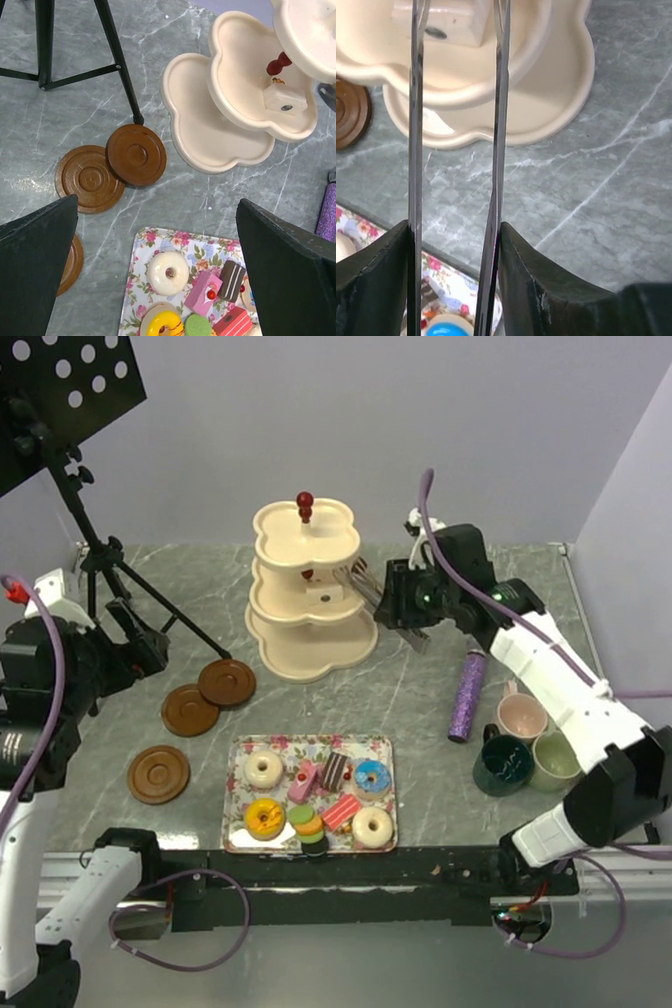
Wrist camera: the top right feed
1. to reach the cream stand @ 551,100 do the jaws go right?
(A) No
(B) Yes
(B)
2. Compute the distance along the gripper's forward axis from the finger tips to the cream stand @ 551,100.
(A) 106 cm
(B) 22 cm
(C) 48 cm
(B)
